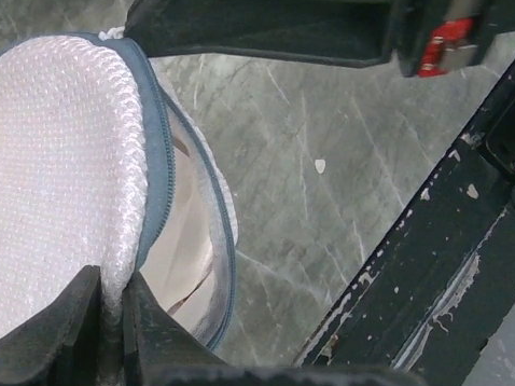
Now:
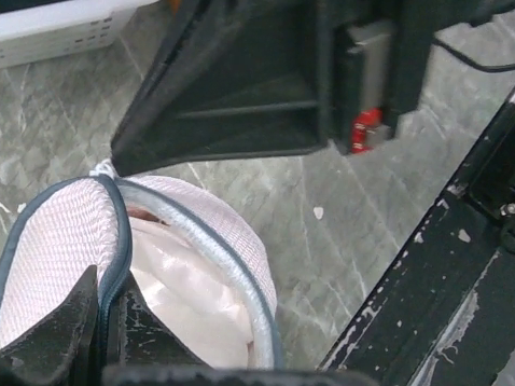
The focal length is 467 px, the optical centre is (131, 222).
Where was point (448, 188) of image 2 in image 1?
[462, 136]
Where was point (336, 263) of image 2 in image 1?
[335, 224]
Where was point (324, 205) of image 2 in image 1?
[327, 157]
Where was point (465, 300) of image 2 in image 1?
[466, 263]
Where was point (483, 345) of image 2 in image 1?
[478, 310]
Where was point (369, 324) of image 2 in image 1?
[365, 291]
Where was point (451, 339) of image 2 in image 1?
[448, 305]
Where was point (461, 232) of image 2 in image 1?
[470, 187]
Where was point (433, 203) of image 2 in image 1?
[445, 154]
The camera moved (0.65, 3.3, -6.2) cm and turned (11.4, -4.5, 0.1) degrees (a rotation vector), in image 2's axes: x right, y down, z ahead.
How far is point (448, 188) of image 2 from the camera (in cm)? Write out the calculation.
Same point in image 1: (462, 136)
Lens distortion: too large to triangulate
Depth ≈ 40.5 cm
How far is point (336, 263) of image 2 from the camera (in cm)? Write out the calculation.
Same point in image 1: (335, 224)
Lens distortion: small
Without the rotation = (335, 224) rotated by (-11.4, 4.5, -0.1) degrees = (386, 320)
Disparity in y = 320 - 263 = 57 px
Pixels from centre = 320 - 222 = 98 px
Depth = (focal length * move down - pixels from centre * move ahead) / disparity = (467 * 3.3 - 98 * (-6.2)) / 57 = (1541.1 - (-607.6)) / 57 = 2148.7 / 57 = 37.7 cm
